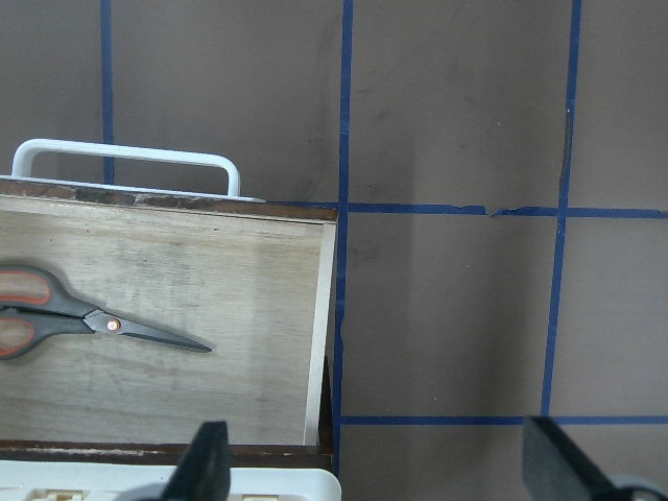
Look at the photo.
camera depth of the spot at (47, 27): 483 millimetres
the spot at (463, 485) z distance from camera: 559 millimetres
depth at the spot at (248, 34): 491 millimetres
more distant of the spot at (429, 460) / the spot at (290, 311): The spot at (429, 460)
